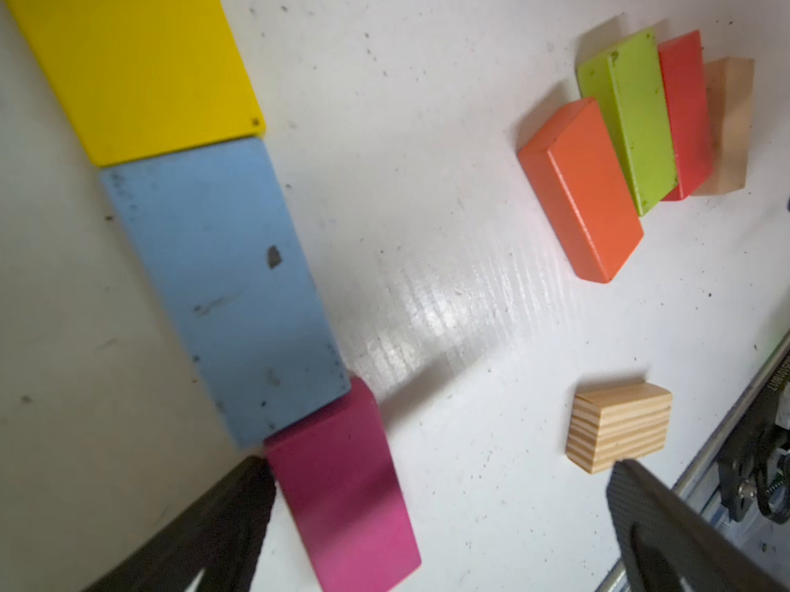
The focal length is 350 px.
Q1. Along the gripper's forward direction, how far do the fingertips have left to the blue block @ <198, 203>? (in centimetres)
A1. Around 0.6 centimetres to go.

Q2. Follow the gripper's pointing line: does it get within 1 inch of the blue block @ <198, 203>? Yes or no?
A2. no

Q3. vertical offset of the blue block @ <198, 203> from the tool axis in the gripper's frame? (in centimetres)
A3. The up/down move of the end effector in its own frame that lines it up with the blue block @ <198, 203> is 6.9 centimetres up.

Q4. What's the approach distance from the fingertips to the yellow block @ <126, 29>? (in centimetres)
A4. The yellow block @ <126, 29>: 1.0 centimetres.

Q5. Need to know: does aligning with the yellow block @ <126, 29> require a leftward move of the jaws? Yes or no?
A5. yes

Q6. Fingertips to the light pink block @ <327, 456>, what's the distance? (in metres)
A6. The fingertips are 0.031 metres from the light pink block @ <327, 456>.

